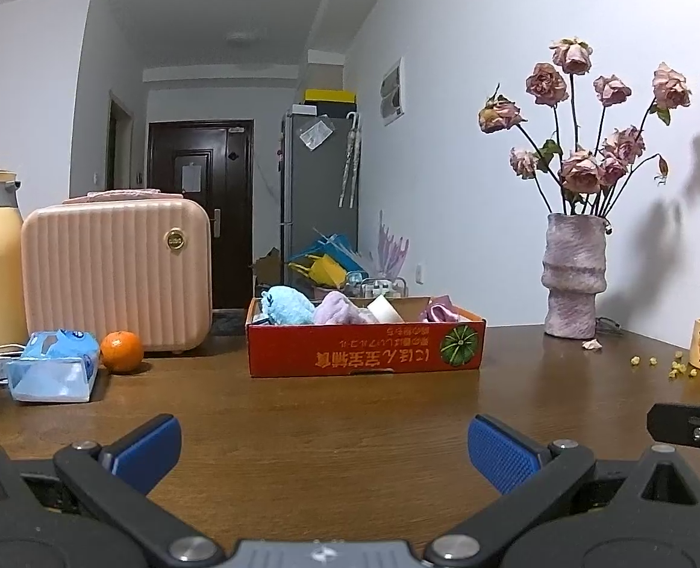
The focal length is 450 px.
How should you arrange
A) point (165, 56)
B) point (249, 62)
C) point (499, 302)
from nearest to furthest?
1. point (499, 302)
2. point (165, 56)
3. point (249, 62)

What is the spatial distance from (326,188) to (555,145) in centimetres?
265.8

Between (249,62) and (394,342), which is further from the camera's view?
(249,62)

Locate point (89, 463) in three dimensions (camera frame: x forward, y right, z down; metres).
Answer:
(0.078, -0.054, 0.037)

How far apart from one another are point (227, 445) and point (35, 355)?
10.18 inches

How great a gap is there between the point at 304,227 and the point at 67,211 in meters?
2.68

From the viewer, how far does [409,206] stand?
231.8cm

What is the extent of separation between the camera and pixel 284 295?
1.993 feet

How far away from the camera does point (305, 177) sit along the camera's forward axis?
3190 mm

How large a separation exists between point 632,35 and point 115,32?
365.8 cm

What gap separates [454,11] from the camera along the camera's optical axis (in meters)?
1.63

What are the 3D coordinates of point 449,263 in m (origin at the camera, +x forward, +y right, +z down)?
(1.883, 0.420, -0.090)

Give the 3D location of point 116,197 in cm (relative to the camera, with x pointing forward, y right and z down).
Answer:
(64.2, -37.0, -14.2)

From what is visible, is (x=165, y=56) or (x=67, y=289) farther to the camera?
(x=165, y=56)

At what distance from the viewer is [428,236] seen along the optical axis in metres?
2.09

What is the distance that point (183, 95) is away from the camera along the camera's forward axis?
441.0cm

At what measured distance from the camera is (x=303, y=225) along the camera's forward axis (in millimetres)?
3225

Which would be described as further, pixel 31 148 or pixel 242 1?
pixel 242 1

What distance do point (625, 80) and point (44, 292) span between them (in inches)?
48.45

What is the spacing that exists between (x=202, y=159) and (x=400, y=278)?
10.581ft

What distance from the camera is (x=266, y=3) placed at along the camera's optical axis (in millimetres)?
2966

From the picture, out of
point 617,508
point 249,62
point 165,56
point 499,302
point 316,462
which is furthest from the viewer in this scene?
point 249,62

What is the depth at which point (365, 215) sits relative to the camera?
3.15 meters
